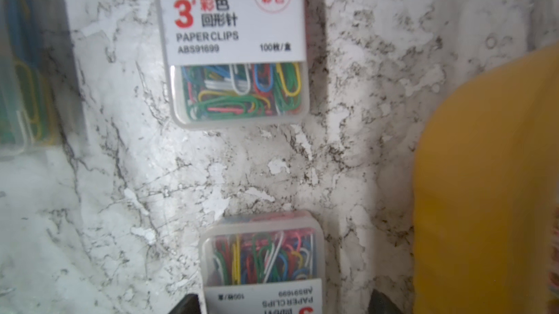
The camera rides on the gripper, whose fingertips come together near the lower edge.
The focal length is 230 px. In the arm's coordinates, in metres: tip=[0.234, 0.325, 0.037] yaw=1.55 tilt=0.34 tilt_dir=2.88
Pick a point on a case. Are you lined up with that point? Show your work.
Case: at (261, 256)
Spot straight below the gripper: (287, 309)
Error right in the picture ≈ -0.010 m
Error up in the picture ≈ 0.022 m
Picture right, in the arm's axes = (cos(yaw), sin(yaw)) = (cos(1.55), sin(1.55)) = (0.021, 1.000)
Picture up, in the arm's axes = (-sin(yaw), cos(yaw)) = (-1.000, 0.021)
Move = error right · picture right + error up · picture up = -0.010 · (0.021, 1.000) + 0.022 · (-1.000, 0.021) = (-0.022, -0.010) m
New position = tip + move = (0.234, 0.325) + (-0.022, -0.010) = (0.212, 0.315) m
Length of the move = √((-0.022)² + (-0.010)²) = 0.024 m
Lined up (within 0.02 m)? 0.024 ≥ 0.02, so no
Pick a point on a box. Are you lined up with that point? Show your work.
Box: at (480, 193)
Spot straight below the gripper: (287, 309)
Error right in the picture ≈ 0.053 m
Error up in the picture ≈ 0.051 m
Picture right, in the arm's axes = (cos(yaw), sin(yaw)) = (cos(1.55), sin(1.55)) = (0.021, 1.000)
Picture up, in the arm's axes = (-sin(yaw), cos(yaw)) = (-1.000, 0.021)
Move = error right · picture right + error up · picture up = 0.053 · (0.021, 1.000) + 0.051 · (-1.000, 0.021) = (-0.050, 0.054) m
New position = tip + move = (0.234, 0.325) + (-0.050, 0.054) = (0.184, 0.379) m
Length of the move = √((-0.050)² + 0.054²) = 0.074 m
Lined up (within 0.02 m)? 0.074 ≥ 0.02, so no
